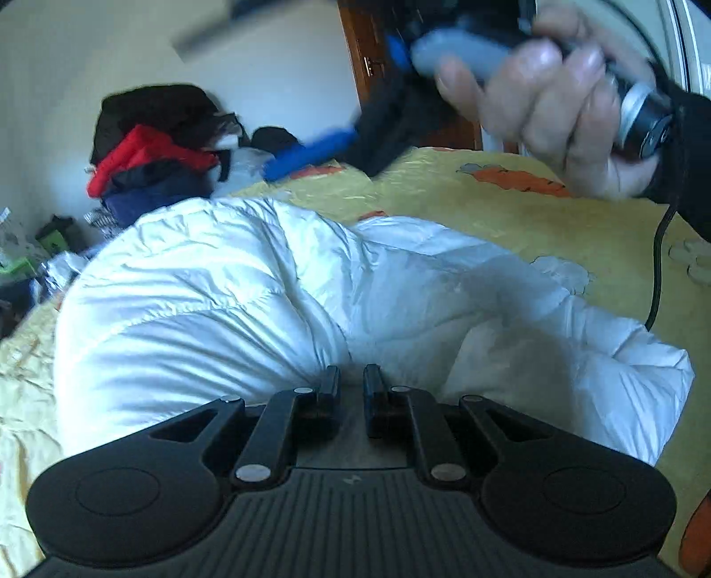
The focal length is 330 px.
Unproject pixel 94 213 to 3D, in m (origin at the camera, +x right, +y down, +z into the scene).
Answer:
(-1.237, -0.394, 1.202)

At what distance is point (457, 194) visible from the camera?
437 millimetres

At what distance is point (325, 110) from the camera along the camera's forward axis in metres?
1.858

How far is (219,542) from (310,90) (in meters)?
2.190

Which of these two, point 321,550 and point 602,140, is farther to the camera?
point 602,140

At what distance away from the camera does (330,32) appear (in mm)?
1604

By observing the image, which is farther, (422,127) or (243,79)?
(243,79)

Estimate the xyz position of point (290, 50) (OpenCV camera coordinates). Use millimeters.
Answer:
(-380, -1514, 1617)

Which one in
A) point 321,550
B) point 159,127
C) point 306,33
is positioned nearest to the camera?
point 321,550

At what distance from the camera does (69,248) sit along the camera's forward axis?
1.614 metres

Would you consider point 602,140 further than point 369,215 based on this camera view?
No

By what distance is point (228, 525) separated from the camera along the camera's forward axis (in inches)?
1.70

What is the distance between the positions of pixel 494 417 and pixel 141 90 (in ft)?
6.466

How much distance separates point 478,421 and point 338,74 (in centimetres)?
220.4

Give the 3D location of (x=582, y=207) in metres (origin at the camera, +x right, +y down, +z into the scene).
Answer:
(0.293, -0.112, 0.339)

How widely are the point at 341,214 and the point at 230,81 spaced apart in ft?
6.027

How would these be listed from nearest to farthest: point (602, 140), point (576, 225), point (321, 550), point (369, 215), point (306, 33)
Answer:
point (321, 550) < point (602, 140) < point (576, 225) < point (369, 215) < point (306, 33)

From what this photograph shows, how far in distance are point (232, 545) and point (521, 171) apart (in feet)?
1.975

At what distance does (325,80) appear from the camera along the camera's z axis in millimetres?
1762

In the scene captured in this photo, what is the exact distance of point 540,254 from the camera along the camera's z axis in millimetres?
272

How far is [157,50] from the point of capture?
1.397 m

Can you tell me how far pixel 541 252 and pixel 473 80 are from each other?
0.698 feet

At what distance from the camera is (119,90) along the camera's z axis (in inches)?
57.14
